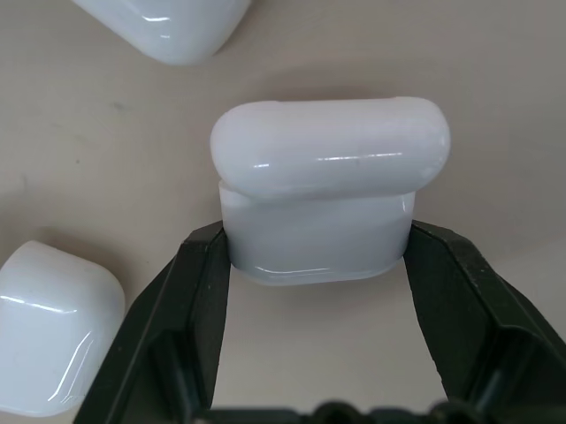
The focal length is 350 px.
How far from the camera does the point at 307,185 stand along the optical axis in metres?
0.071

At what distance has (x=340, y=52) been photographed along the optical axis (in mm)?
78

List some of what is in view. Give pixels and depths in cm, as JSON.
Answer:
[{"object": "small glossy white rounded case", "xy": [324, 189], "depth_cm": 7.2}]

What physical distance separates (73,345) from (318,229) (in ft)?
0.251

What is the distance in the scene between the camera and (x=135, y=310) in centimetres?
6.6

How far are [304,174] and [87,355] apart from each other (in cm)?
8.2

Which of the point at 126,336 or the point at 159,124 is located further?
the point at 159,124

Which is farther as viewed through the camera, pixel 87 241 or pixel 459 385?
pixel 87 241

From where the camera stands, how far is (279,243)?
0.087 metres

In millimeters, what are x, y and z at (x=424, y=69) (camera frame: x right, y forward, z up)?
(32, 78, 33)

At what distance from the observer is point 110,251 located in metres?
0.104

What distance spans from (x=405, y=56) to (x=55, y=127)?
3.53 inches

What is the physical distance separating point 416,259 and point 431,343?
2.0cm

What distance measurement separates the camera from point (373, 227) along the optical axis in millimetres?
85

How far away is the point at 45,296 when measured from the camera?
9.3 cm

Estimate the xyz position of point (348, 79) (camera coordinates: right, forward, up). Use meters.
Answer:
(0.015, 0.078, 0.031)

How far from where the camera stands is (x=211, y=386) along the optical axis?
75 millimetres

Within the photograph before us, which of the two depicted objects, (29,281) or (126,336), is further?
(29,281)
